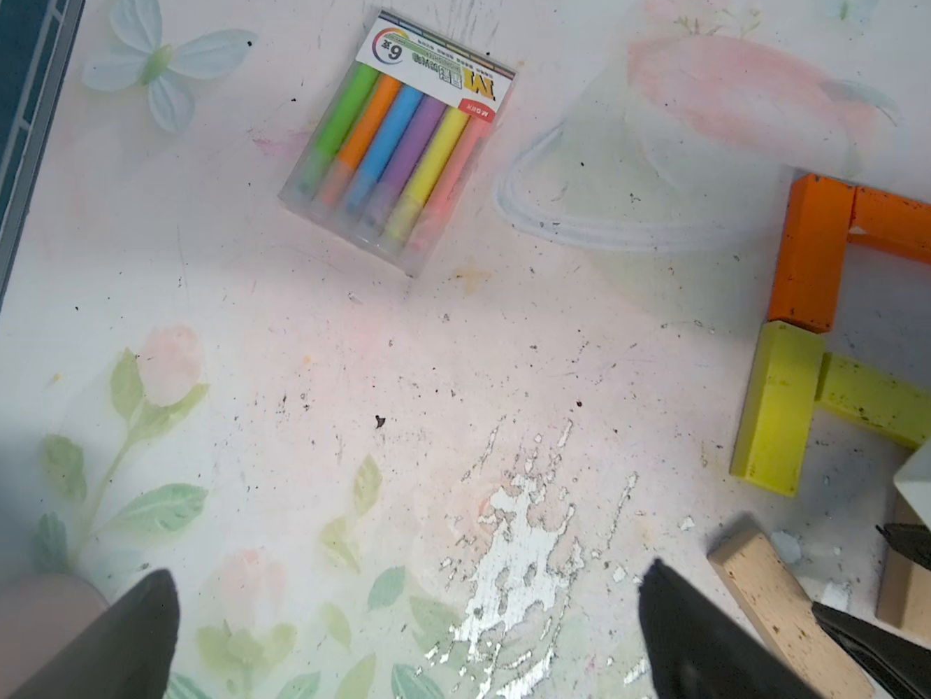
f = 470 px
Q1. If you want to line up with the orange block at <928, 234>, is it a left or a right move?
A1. right

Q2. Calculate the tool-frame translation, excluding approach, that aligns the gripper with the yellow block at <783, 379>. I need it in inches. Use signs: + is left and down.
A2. [-8.6, 2.8]

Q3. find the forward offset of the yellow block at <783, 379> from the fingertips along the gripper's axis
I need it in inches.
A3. 6.4

